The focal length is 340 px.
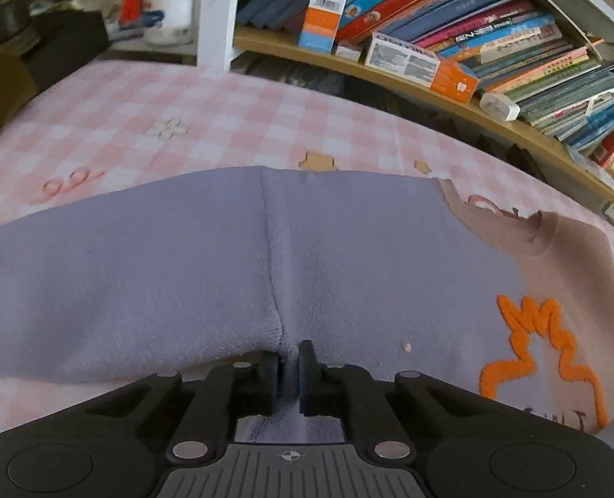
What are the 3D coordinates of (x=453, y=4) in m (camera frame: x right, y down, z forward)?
(0.194, -0.323, 0.339)

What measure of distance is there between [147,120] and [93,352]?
0.758 ft

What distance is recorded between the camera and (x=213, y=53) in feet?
1.206

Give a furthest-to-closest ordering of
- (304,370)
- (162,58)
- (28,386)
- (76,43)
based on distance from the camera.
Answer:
(162,58) > (76,43) > (28,386) > (304,370)

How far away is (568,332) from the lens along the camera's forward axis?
0.215 metres

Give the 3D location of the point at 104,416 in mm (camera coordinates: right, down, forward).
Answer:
(-46, 37, 61)

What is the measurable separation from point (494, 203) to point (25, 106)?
53.0 cm

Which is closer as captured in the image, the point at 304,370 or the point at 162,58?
the point at 304,370

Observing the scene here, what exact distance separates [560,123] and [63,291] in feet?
2.077

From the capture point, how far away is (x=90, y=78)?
12.96 inches

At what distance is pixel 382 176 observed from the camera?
0.868 ft

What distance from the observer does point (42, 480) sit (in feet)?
0.122

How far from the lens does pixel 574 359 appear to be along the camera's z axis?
19.8 centimetres

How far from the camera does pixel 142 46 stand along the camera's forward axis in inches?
16.40

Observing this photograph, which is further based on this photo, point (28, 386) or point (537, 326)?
point (537, 326)

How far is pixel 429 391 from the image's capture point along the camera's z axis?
81 mm

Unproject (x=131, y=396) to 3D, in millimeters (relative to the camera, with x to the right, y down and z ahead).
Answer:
(-45, 38, 74)

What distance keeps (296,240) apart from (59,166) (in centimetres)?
20.6

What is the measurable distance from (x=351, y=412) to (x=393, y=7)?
1.539 feet

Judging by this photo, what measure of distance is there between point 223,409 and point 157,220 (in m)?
0.145

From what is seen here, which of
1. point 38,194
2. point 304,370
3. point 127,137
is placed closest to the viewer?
point 304,370

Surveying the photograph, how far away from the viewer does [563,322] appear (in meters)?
0.220
